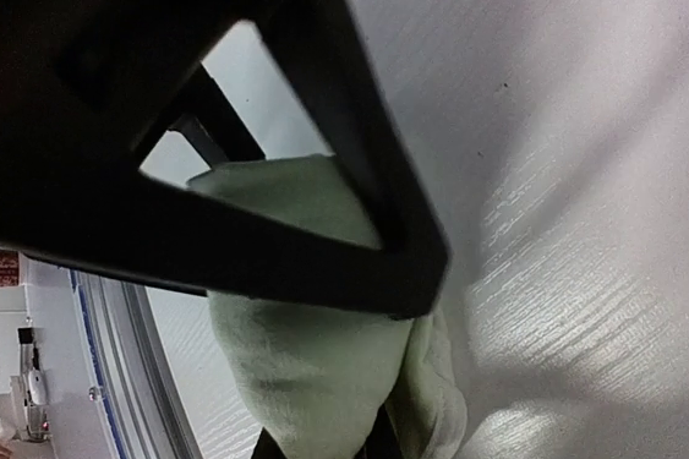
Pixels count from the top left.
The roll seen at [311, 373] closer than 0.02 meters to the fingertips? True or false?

false

